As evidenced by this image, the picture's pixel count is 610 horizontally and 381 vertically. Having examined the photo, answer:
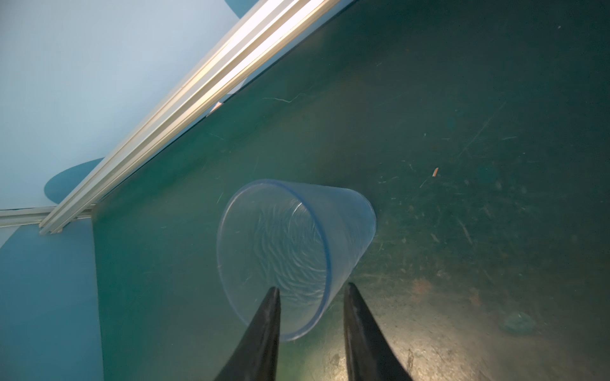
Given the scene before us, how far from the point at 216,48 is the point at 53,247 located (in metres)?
0.76

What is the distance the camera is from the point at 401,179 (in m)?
0.22

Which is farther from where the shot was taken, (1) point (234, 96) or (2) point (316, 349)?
(1) point (234, 96)

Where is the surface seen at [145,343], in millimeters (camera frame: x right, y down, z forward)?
(-347, 340, 462)

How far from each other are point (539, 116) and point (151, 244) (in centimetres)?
62.6

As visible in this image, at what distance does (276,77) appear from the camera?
30.3cm

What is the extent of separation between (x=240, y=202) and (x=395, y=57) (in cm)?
20.5

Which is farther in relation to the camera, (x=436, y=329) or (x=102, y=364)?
(x=102, y=364)

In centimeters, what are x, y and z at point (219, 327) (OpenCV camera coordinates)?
(-14.0, 23.0, 34.5)

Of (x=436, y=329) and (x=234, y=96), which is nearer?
(x=436, y=329)

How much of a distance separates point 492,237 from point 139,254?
2.073 feet

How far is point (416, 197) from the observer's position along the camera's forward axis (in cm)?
20.9

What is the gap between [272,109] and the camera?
1.000 feet

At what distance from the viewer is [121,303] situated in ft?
1.73

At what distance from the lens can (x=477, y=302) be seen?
0.602 feet

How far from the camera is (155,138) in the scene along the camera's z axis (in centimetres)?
31.8

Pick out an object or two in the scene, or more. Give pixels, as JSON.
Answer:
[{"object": "tall greyish-clear glass", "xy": [289, 251]}]

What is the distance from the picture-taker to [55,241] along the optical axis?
59.0 centimetres
